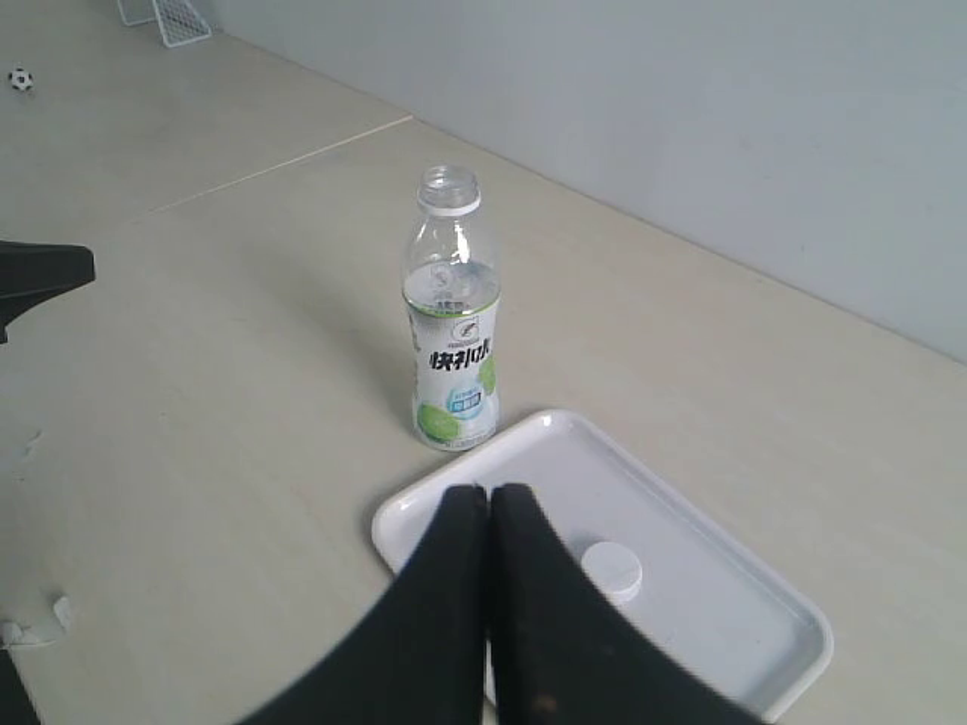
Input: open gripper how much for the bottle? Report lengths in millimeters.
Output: 55
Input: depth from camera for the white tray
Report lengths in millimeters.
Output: 470
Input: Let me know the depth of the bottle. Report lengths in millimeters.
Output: 449
